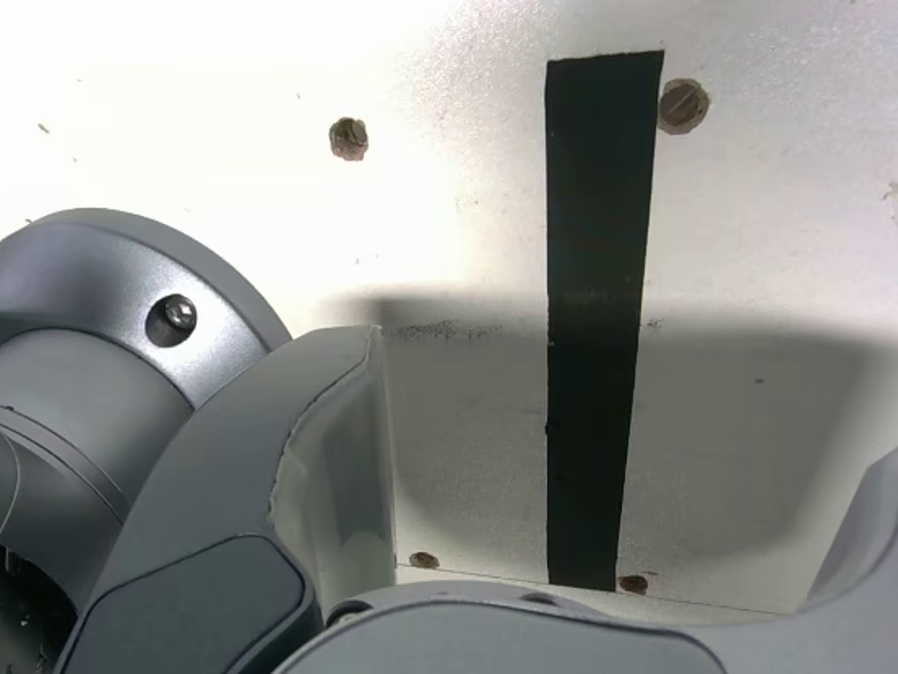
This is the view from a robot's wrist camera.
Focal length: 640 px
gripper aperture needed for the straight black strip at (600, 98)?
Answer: approx. 1.9 cm
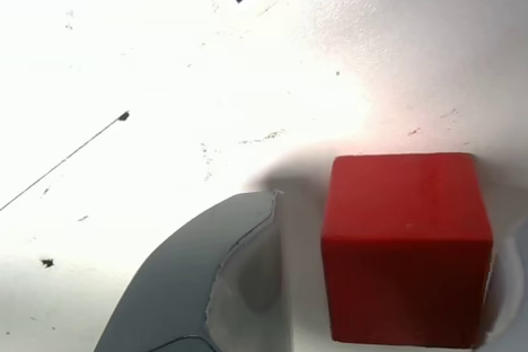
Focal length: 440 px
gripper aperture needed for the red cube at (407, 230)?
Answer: approx. 3.8 cm
